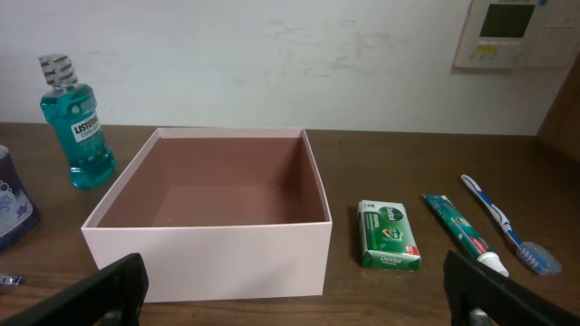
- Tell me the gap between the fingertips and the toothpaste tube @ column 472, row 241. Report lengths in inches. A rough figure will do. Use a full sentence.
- The gap from the gripper tips to the toothpaste tube @ column 472, row 241 is around 12 in.
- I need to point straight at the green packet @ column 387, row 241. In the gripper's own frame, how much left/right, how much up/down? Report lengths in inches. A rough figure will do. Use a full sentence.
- The alignment correction needed for the green packet @ column 387, row 241 in the gripper's own frame is 4 in to the right and 5 in down.
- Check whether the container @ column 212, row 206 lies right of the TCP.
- Nope
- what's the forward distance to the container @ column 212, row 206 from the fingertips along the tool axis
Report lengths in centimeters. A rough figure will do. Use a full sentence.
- Counting only the direction the gripper points, the container @ column 212, row 206 is ahead of the jaw tips by 26 cm.
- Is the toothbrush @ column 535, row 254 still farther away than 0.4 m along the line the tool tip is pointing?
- Nope
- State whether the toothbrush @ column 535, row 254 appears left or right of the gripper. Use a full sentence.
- From the hand's current position, the toothbrush @ column 535, row 254 is to the right.
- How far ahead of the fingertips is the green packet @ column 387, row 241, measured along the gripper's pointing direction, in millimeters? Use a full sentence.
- Only counting the approach direction, the green packet @ column 387, row 241 is forward of the fingertip plane by 174 mm.
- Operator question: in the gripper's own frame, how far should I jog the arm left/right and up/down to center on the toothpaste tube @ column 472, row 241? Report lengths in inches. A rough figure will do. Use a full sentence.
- The alignment correction needed for the toothpaste tube @ column 472, row 241 in the gripper's frame is 8 in to the right and 6 in down.
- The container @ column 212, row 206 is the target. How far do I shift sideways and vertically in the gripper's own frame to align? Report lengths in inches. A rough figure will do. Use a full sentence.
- To center the container @ column 212, row 206 on the tool axis, the gripper moves 4 in to the left and 6 in down.
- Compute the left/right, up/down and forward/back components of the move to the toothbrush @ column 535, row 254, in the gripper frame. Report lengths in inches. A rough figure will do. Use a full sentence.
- Using the gripper's own axes, the move from the fingertips to the toothbrush @ column 535, row 254 is 10 in to the right, 6 in down and 7 in forward.
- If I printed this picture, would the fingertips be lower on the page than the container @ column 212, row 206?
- Yep.
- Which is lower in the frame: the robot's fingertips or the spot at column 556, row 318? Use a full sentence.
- The spot at column 556, row 318 is lower in the frame.
